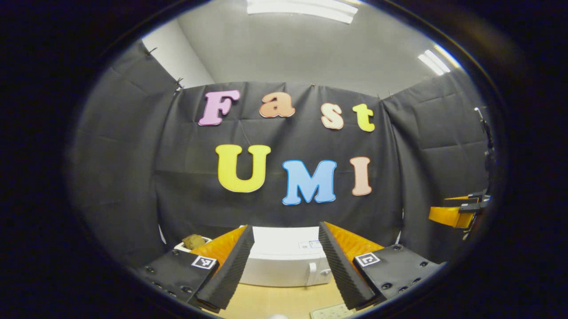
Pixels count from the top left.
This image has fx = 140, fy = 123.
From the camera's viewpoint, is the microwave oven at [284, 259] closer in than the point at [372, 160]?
Yes

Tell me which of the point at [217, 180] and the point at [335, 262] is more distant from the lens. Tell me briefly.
That would be the point at [217, 180].

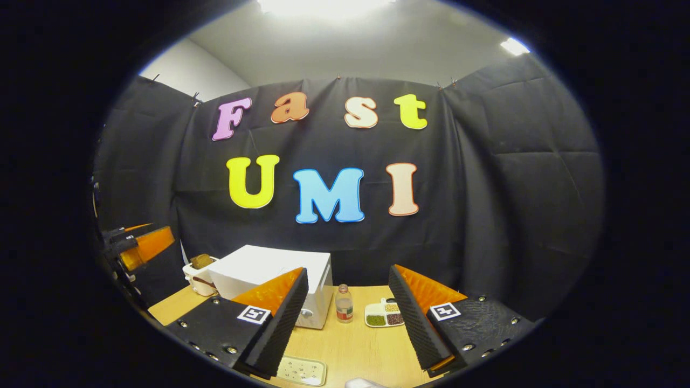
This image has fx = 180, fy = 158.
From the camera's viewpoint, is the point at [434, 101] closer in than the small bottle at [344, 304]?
No

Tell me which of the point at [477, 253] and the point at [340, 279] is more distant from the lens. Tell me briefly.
That would be the point at [340, 279].

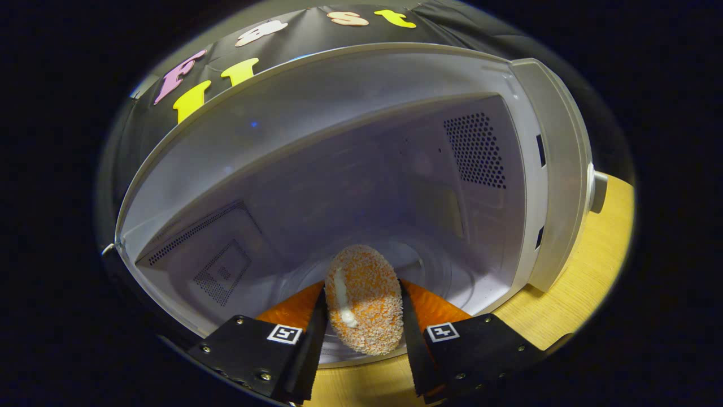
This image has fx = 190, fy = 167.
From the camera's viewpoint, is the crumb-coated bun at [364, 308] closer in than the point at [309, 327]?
No

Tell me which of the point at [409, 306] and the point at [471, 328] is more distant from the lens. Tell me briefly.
That would be the point at [409, 306].

